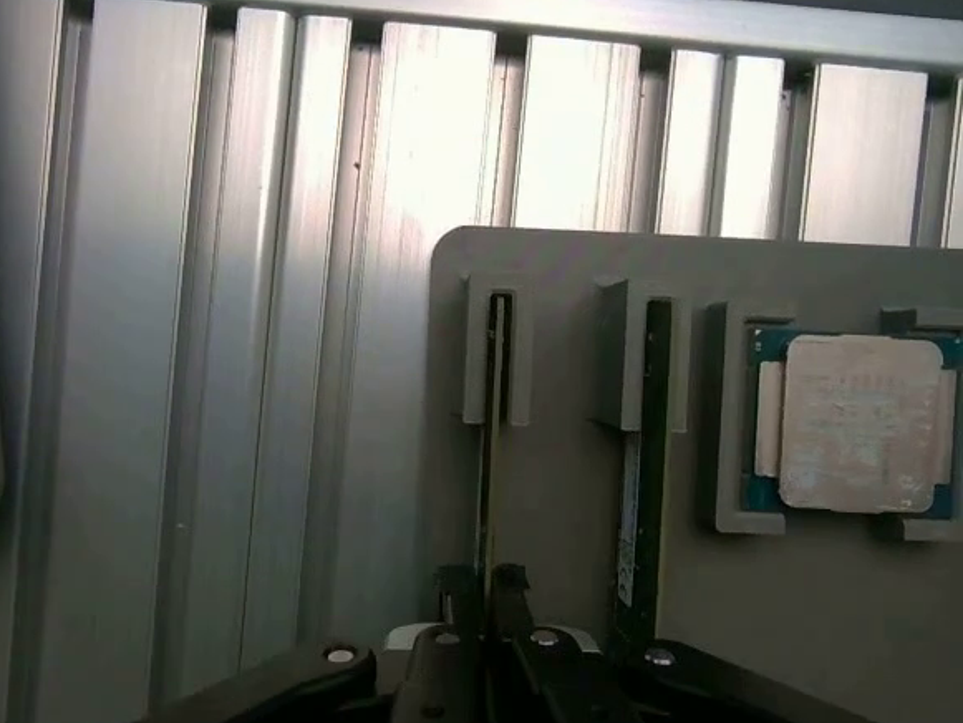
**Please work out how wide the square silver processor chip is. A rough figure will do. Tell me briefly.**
Something like 39 millimeters.

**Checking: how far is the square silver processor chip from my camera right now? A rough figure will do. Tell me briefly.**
Depth: 160 millimeters.

